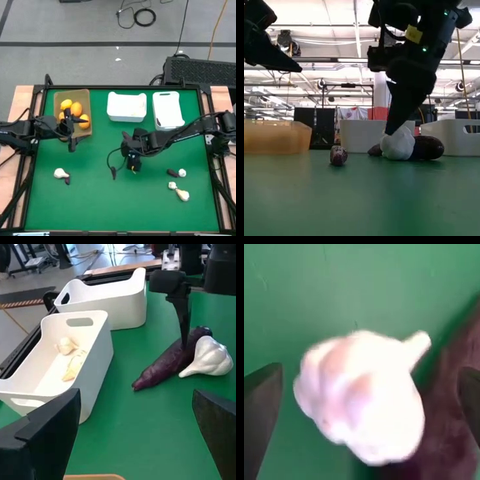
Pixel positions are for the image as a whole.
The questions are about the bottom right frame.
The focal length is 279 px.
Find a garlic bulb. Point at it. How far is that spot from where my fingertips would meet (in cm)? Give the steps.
Where the fingertips would meet: pixel (375, 375), depth: about 10.9 cm
Garlic bulb: pixel (362, 396), depth: about 9.5 cm
Forward = object depth - fingertip depth = 9.5 - 10.9 = -1.4 cm
Right of the fingertips: about -0.6 cm
Down from the fingertips: about 0.5 cm
Distance = sqrt(forward^2 + right^2 + down^2) = sqrt((-1.4)^2 + (-0.6)^2 + 0.5^2) = 1.6 cm
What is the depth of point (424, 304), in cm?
16.0
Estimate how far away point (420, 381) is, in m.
0.155
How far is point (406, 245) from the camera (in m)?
0.161
